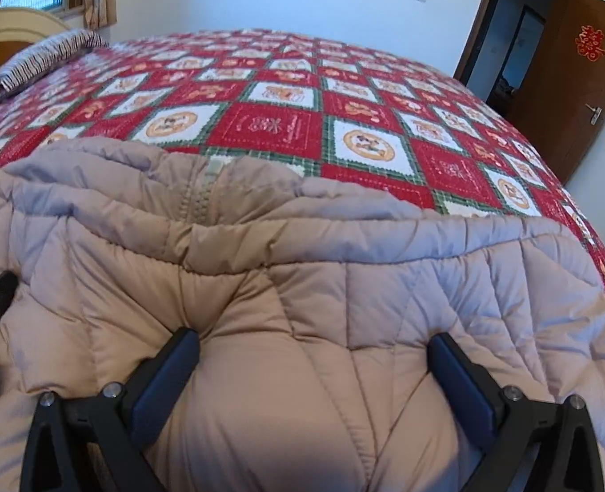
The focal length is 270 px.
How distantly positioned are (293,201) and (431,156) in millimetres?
221

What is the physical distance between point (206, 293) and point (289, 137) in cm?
17.3

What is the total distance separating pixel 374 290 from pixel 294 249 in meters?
0.033

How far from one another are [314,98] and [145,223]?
275mm

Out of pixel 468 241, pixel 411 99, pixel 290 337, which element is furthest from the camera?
pixel 411 99

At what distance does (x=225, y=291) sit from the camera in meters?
0.101

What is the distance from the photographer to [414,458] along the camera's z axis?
0.200 ft

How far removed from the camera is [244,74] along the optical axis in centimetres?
35.4

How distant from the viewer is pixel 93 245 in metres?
0.092

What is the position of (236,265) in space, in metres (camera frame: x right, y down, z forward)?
(-0.025, 0.007, 0.102)

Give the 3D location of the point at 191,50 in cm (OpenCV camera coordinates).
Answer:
(-26.8, -47.1, 49.1)

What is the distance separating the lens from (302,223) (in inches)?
4.03

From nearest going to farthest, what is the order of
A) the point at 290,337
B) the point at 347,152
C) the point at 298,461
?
1. the point at 298,461
2. the point at 290,337
3. the point at 347,152

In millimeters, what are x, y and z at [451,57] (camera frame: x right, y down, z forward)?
(1087, -1425, 1440)

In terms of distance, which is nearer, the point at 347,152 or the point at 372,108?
the point at 347,152

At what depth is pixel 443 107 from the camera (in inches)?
16.45

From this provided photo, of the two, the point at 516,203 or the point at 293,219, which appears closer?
the point at 293,219

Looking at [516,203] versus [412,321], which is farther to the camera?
[516,203]

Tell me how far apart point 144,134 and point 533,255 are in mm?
324

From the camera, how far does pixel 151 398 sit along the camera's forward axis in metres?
0.061

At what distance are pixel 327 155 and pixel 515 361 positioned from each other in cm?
19.8

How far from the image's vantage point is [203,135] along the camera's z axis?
0.215m

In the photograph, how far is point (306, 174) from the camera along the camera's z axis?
0.651ft
